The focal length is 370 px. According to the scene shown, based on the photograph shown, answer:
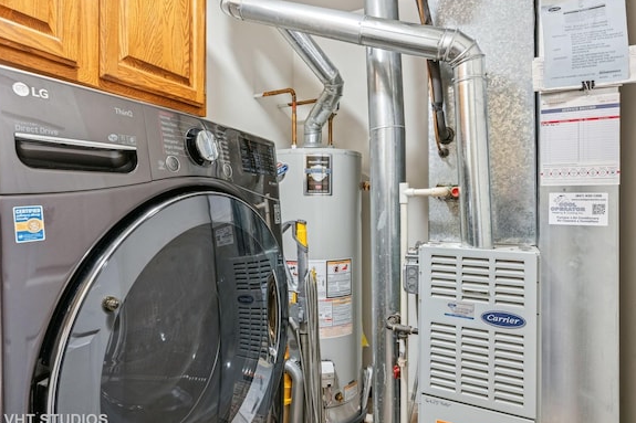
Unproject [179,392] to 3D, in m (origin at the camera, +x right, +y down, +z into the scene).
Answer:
(-0.28, 0.36, 0.74)

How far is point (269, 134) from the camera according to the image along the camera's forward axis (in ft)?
6.84

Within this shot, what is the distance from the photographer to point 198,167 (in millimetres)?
748

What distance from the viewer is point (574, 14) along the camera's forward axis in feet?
3.49

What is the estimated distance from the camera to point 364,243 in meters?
2.12

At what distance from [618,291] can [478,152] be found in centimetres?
54

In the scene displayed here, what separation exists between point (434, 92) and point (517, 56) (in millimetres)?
272

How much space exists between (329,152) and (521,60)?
0.81m

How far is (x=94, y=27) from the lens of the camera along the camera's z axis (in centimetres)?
86

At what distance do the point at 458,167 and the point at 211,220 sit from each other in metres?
0.80

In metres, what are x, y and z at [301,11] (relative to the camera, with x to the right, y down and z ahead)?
(-0.06, -0.70, 1.30)

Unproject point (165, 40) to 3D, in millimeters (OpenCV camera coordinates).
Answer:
(-444, -497, 1065)

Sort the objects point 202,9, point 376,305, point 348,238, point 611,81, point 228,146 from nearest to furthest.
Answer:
point 228,146
point 611,81
point 202,9
point 376,305
point 348,238

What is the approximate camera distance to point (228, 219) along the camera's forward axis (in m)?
0.82

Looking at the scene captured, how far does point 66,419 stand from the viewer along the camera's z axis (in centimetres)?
51

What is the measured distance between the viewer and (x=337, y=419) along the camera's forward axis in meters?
1.72

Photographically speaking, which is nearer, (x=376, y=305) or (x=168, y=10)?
(x=168, y=10)

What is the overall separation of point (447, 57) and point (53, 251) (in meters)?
1.16

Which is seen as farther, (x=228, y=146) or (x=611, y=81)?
(x=611, y=81)

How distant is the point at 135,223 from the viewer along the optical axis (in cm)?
61

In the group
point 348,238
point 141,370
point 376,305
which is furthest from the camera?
point 348,238

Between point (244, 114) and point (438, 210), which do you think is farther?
point (244, 114)

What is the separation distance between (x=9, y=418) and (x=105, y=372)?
0.13 meters
